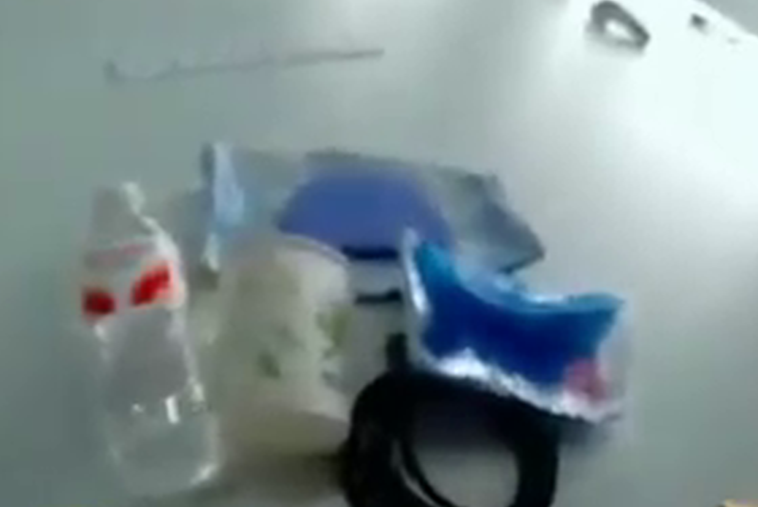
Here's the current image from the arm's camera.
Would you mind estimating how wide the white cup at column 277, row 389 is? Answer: Approximately 0.055 m
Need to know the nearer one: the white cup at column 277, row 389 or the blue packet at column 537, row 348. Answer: The white cup
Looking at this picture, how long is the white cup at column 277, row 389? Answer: Approximately 0.095 m
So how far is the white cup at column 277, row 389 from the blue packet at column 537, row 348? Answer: Approximately 0.144 m
